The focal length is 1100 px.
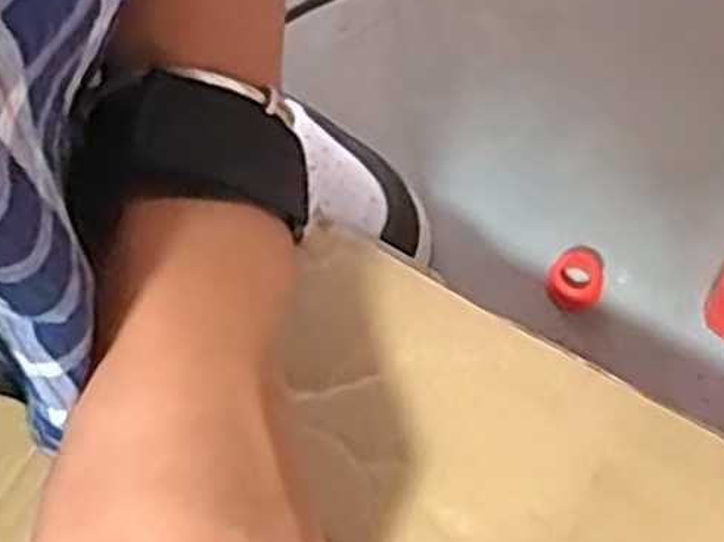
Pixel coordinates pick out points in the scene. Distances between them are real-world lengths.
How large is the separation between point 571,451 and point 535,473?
0.014 m

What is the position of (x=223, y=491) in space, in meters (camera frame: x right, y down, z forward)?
(-0.031, 0.050, 0.250)

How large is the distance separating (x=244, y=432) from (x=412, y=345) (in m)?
0.126

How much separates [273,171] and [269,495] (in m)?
0.080

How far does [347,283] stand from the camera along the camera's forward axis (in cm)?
38.7

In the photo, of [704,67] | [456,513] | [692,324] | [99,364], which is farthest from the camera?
[704,67]

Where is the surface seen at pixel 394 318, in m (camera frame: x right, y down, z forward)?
(0.011, 0.017, 0.380)

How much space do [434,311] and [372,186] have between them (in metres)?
0.094

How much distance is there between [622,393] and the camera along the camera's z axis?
14.42 inches

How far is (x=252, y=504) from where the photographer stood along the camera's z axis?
251 mm

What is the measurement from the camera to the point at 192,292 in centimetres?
26.4

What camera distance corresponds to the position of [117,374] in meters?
0.260

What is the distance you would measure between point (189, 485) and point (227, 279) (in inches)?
2.02

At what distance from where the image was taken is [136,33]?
27.0cm

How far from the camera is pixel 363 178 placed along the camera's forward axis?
46.1cm

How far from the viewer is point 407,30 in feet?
1.761

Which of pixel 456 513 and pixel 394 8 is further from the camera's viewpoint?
pixel 394 8

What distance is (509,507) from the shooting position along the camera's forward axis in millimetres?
349

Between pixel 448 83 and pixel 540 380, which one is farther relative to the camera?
pixel 448 83

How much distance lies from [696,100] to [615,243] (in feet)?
0.274

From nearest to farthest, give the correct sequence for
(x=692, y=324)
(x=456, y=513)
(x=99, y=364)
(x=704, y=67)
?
(x=99, y=364), (x=456, y=513), (x=692, y=324), (x=704, y=67)

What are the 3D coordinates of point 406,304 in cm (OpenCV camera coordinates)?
(1.5, 1.2, 38.3)

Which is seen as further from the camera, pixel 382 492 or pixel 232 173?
pixel 382 492
